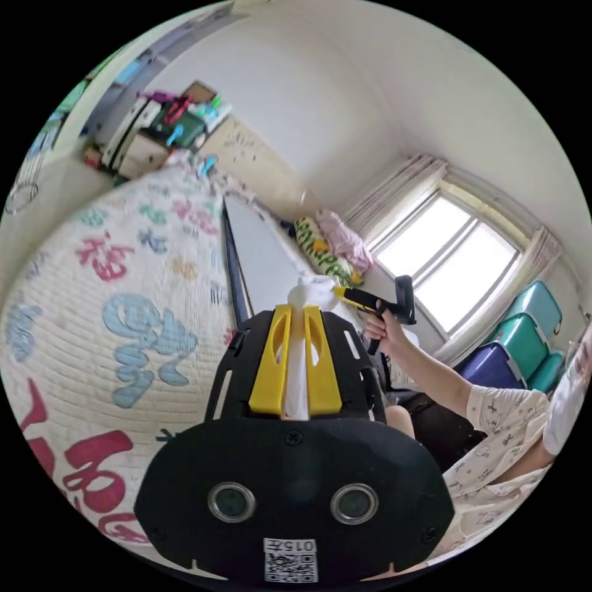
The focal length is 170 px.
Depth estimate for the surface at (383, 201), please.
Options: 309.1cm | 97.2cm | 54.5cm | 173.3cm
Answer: 309.1cm
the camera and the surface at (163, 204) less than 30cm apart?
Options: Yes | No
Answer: No
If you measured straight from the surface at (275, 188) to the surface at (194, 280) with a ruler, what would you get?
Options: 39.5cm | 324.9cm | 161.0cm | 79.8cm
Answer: 324.9cm
